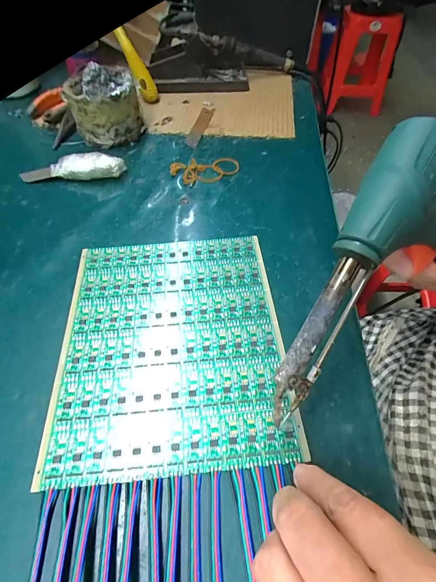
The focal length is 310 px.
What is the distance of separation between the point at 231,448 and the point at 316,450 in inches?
2.08

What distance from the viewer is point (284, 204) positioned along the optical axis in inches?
12.85

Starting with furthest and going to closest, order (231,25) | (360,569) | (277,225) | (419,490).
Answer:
(231,25) > (277,225) > (419,490) > (360,569)

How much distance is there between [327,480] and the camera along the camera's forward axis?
15.7 cm

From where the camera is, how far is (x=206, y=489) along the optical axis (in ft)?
0.601

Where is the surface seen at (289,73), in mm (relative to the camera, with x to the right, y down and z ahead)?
(117, -357, 515)

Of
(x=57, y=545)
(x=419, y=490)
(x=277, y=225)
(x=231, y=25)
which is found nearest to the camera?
(x=57, y=545)

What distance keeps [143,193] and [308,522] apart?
321mm

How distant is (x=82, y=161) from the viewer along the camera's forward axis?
1.146 feet

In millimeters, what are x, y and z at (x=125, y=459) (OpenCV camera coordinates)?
(-57, 103, 192)

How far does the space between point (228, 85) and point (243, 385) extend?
44.6 cm

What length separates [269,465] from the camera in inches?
7.44

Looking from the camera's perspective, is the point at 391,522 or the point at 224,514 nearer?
the point at 391,522

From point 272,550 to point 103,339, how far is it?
0.172m

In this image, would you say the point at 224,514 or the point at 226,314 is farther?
the point at 226,314

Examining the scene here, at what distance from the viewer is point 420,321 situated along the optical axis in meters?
0.305

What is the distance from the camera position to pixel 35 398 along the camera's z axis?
219mm

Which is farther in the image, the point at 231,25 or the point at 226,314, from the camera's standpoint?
the point at 231,25

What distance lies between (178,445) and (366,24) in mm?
2759

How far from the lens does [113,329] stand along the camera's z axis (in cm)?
24.6

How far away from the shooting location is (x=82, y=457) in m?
0.193

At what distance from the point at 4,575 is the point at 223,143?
430 mm

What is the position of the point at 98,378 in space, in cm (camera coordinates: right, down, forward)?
(-8.5, 6.2, 22.3)
